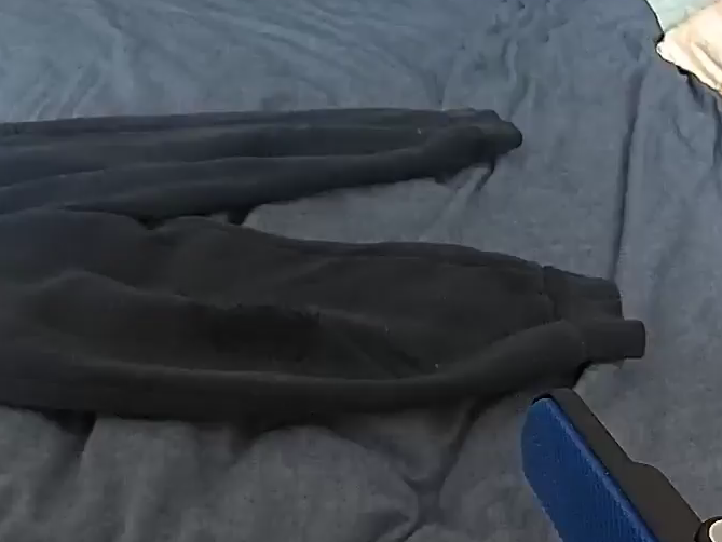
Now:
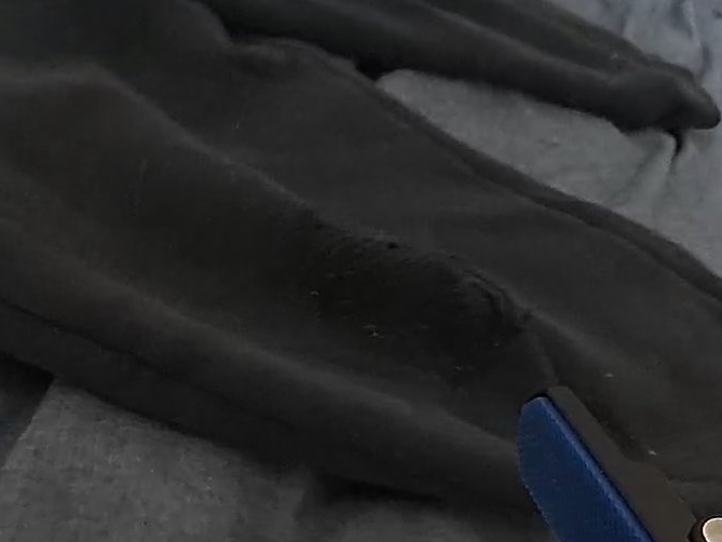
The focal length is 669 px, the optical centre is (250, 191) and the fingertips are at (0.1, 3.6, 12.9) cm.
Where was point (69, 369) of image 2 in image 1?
[100, 404]
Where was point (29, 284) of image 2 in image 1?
[70, 370]
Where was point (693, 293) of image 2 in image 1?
[463, 269]
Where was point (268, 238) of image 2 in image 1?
[181, 322]
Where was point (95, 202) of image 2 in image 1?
[91, 331]
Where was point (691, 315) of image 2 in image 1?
[460, 283]
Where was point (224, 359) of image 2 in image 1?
[170, 377]
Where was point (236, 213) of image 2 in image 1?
[161, 315]
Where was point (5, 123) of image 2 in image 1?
[35, 308]
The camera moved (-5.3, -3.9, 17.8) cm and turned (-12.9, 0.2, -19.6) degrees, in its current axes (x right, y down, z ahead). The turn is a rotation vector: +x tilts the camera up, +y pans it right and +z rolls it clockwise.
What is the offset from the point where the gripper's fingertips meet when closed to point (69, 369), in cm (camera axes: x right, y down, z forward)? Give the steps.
In image 1: (100, 404)
Lens distortion: small
With the camera's turn undone = (100, 404) rotated by (12.9, -0.2, 19.6) degrees = (67, 190)
Parallax in y = 190 - 369 = -179 px
Pixels from centre = 190 - 191 = -1 px
Depth = (focal length × move down - pixels from centre × move ahead) / parallax = (669 × (-3.9) - (-1) × 17.8) / (-179) = (-2609.1 - (-17.8)) / (-179) = -2591.3 / (-179) = 14.5 cm
Right of the camera ≈ -4.1 cm
Down from the camera ≈ 4.1 cm
From the fingertips = (right, down, depth) - fingertips = (-4.1, 4.1, 14.5) - (0.1, 3.6, 12.9) = (-4.2, 0.5, 1.6) cm
Between the fingers? maybe
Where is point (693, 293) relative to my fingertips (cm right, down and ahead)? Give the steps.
In image 1: (463, 269)
Lens distortion: too large to triangulate
Depth by eye ≈ 21.6 cm
Right of the camera ≈ 17.2 cm
Down from the camera ≈ 4.0 cm
From the fingertips = (right, down, depth) - fingertips = (17.2, 4.0, 21.6) - (0.1, 3.6, 12.9) = (17.1, 0.4, 8.7) cm
Between the fingers? no
